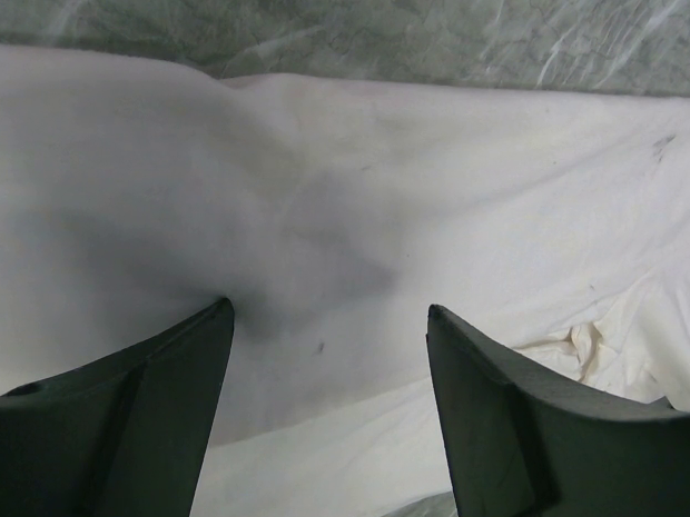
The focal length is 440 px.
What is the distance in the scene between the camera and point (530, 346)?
0.804 ft

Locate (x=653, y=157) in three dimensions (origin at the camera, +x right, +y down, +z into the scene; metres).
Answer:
(0.171, -0.056, 0.239)

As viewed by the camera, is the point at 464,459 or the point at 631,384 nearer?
the point at 464,459

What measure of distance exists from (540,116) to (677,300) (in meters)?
0.235

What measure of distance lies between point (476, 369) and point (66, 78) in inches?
4.62

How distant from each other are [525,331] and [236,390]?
0.164 m

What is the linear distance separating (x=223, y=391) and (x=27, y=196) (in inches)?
3.64

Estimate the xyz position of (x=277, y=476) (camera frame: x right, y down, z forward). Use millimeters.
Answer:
(-32, 103, 204)

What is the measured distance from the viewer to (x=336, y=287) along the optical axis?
0.565ft

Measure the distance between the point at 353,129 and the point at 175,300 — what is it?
8.2 cm

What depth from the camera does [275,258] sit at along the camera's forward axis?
154 millimetres

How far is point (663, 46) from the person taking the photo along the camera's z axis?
206mm

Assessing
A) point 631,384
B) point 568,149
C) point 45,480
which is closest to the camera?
point 45,480

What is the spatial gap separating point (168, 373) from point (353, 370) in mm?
110

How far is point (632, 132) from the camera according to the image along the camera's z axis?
0.222m

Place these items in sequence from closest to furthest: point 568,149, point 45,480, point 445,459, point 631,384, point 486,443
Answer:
point 45,480 < point 486,443 < point 568,149 < point 445,459 < point 631,384

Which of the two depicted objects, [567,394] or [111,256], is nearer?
[567,394]

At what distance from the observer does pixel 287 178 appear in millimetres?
143

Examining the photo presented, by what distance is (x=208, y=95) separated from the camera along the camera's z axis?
0.121m

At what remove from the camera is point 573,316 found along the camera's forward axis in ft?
0.860

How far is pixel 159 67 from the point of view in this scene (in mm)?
112

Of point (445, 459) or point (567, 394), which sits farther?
point (445, 459)

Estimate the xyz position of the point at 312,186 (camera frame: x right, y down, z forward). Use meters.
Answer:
(-0.011, -0.025, 0.149)
